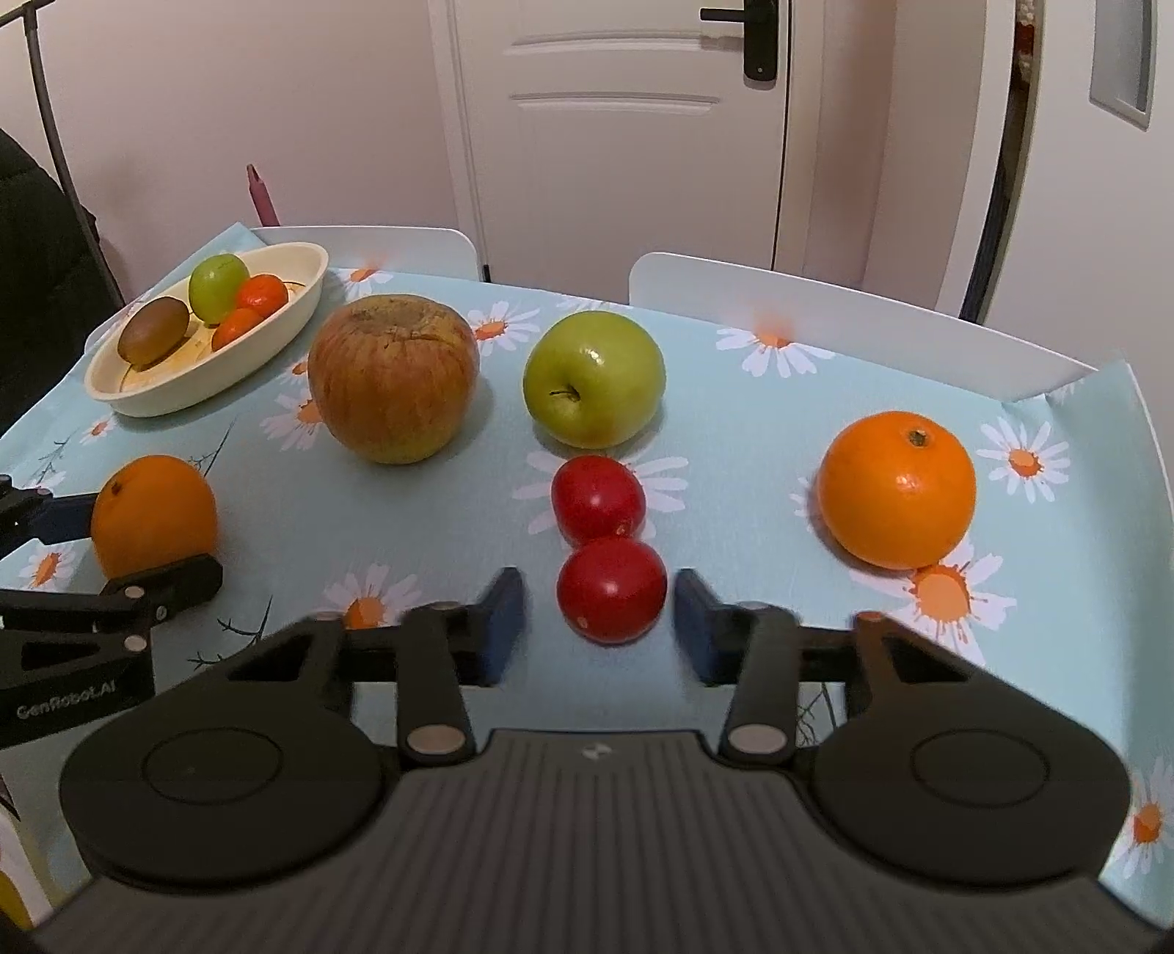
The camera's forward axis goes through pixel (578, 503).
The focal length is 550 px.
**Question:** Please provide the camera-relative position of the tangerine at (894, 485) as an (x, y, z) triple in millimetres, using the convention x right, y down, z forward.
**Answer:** 95, 11, 154

